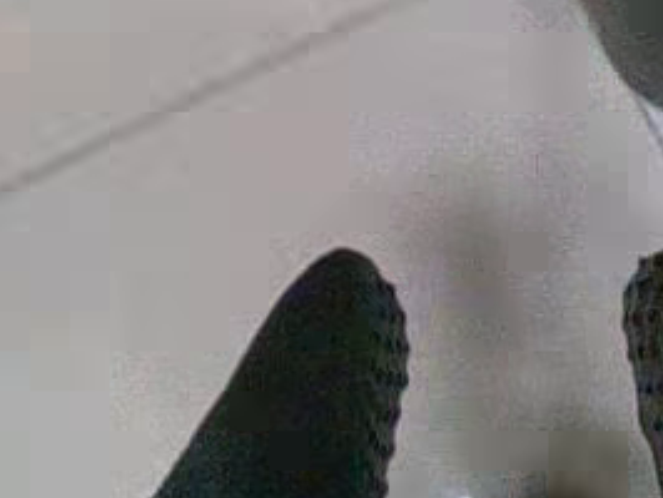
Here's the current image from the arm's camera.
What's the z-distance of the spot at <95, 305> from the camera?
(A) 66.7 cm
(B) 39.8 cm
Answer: (A) 66.7 cm
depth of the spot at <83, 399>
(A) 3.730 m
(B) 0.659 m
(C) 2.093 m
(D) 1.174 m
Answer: (B) 0.659 m
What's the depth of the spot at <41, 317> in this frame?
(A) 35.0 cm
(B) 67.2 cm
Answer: (B) 67.2 cm
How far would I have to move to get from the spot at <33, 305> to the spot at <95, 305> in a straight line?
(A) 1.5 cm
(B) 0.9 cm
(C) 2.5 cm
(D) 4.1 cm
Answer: (D) 4.1 cm
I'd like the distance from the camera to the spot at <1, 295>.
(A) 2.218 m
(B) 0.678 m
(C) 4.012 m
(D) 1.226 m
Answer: (B) 0.678 m
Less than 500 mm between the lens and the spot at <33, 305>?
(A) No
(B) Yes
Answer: (A) No
